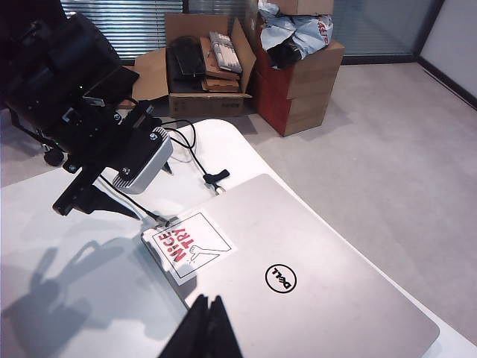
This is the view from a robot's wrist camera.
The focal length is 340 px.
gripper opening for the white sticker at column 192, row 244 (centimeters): 9
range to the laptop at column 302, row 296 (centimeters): 42
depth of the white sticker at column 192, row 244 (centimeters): 45
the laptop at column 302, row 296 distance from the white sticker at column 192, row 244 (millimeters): 156
